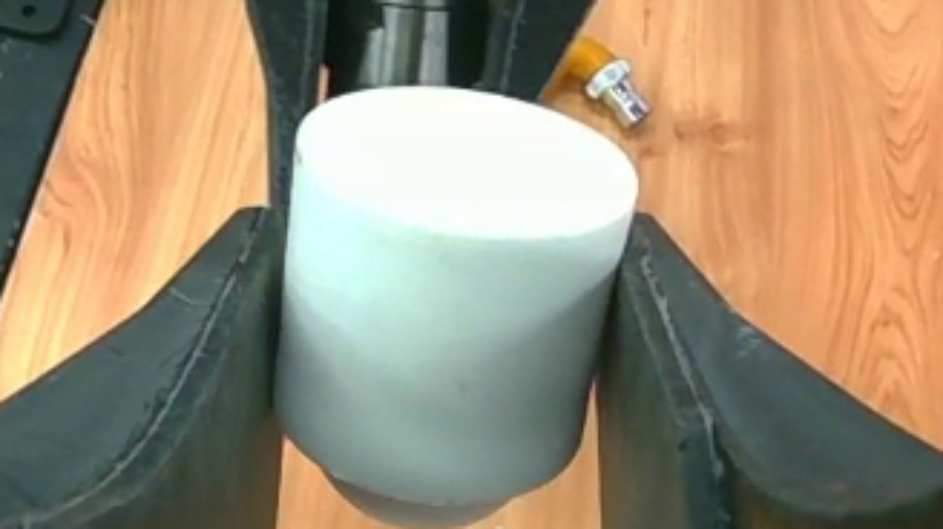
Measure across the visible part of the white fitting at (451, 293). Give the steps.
Real size ≈ 4.4 cm
Opposite edges: (426, 526), (474, 94)
Size in pixels = √((474 − 426)² + (526 − 94)²) = 435 px
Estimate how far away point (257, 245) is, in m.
0.13
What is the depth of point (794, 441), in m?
0.08
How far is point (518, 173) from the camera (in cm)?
11.9
